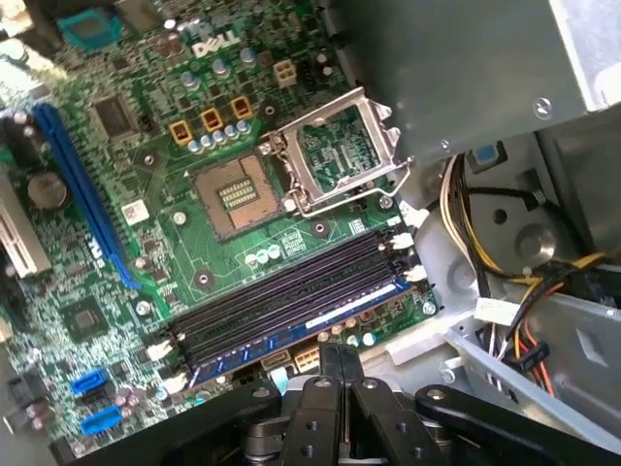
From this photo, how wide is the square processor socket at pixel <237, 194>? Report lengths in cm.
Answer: 3.9 centimeters
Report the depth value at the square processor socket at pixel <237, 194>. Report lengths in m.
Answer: 0.225 meters
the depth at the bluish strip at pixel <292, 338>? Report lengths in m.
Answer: 0.207 meters
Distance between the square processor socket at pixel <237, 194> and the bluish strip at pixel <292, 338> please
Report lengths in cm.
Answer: 8.8 centimeters
